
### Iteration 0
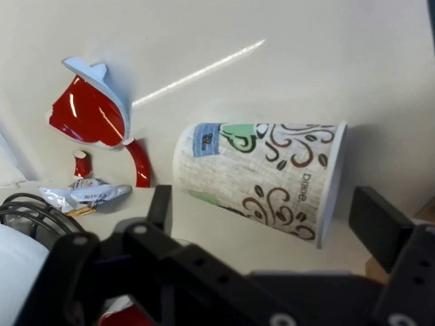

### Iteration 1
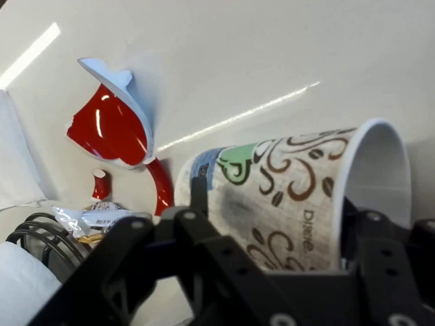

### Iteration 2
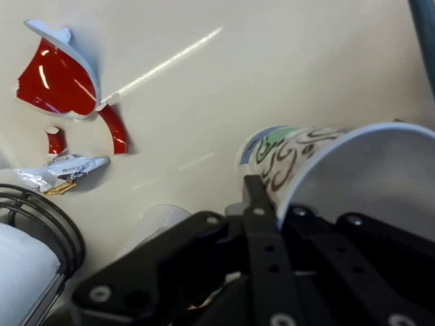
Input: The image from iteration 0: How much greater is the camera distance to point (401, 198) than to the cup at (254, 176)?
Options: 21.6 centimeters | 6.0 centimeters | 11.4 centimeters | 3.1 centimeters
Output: 6.0 centimeters
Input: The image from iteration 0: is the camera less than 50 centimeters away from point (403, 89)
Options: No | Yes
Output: Yes
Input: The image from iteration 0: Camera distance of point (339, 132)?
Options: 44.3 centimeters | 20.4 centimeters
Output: 20.4 centimeters
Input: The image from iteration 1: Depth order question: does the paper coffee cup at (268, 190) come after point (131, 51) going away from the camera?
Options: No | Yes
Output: No
